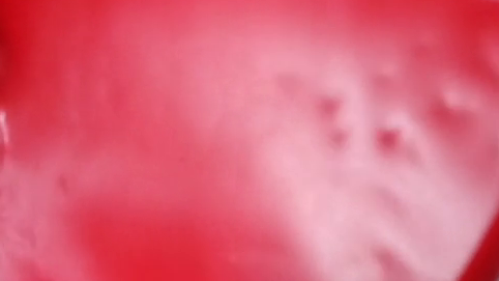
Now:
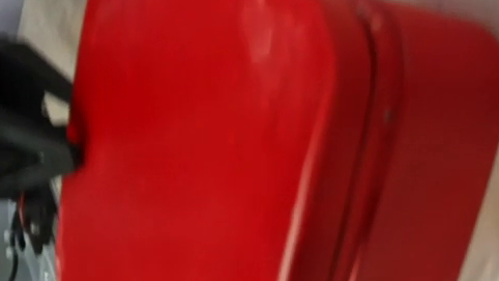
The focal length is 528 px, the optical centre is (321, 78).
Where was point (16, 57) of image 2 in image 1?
out of view
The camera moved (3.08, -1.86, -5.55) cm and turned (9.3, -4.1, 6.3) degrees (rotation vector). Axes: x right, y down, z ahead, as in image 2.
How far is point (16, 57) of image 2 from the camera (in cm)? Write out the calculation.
Same point in image 1: out of view, so can't triangulate
Depth by eye ≈ 26.0 cm
